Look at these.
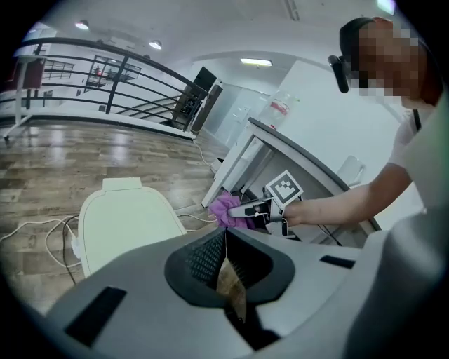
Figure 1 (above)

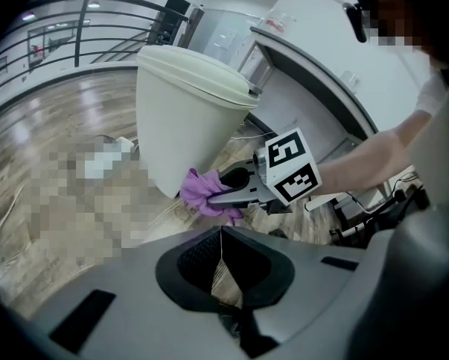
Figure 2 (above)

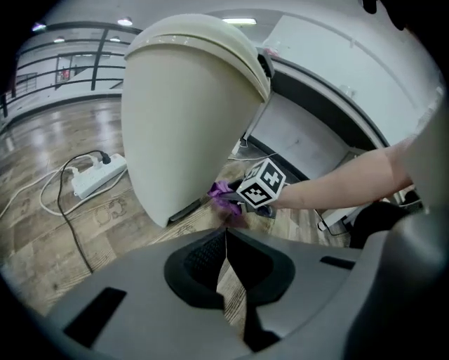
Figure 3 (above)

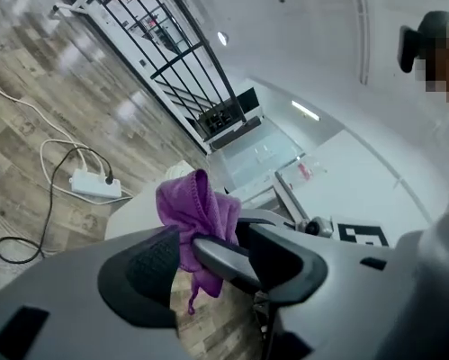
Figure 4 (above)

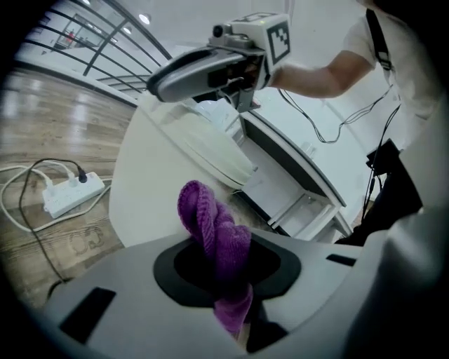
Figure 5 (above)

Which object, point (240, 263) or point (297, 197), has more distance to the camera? Point (297, 197)
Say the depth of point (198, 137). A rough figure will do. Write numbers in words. Twelve centimetres
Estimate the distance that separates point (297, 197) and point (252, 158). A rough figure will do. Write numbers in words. Eighty-six centimetres
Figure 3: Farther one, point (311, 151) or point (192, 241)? Point (311, 151)
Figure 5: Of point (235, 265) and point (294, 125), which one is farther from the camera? Point (294, 125)
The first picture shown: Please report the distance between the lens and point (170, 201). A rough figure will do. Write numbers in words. Seventy-one centimetres
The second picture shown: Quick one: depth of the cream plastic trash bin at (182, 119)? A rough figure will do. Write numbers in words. Eighteen centimetres
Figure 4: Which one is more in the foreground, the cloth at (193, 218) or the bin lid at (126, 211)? The cloth
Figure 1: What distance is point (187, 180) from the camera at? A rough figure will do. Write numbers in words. One hundred three centimetres
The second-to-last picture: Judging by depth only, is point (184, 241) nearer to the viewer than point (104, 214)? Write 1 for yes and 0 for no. 1
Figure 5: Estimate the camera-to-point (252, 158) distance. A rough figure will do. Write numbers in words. One hundred forty-six centimetres
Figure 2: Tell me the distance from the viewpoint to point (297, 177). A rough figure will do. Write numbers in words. Thirteen centimetres
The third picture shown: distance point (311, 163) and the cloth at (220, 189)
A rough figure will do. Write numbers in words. One hundred thirty-five centimetres
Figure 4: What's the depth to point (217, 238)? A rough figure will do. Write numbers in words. Thirteen centimetres
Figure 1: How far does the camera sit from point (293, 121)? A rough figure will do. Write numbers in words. Ninety-four centimetres
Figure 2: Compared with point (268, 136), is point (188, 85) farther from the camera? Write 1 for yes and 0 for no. 0
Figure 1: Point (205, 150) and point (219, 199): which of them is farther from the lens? Point (205, 150)
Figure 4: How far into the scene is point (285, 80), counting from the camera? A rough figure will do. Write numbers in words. Two hundred fifty-one centimetres
